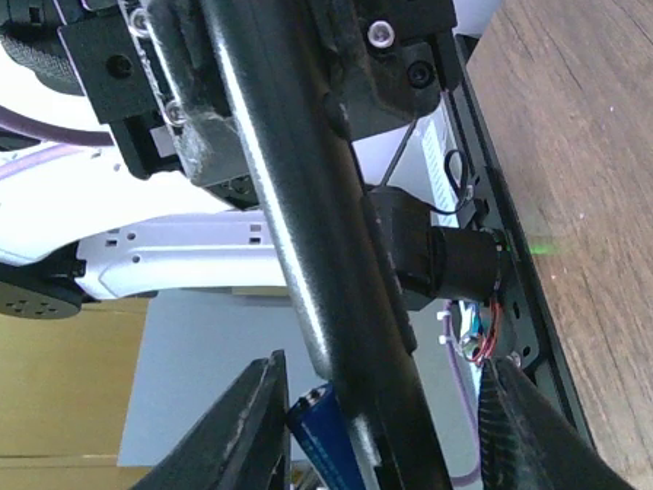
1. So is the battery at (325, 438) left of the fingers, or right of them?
left
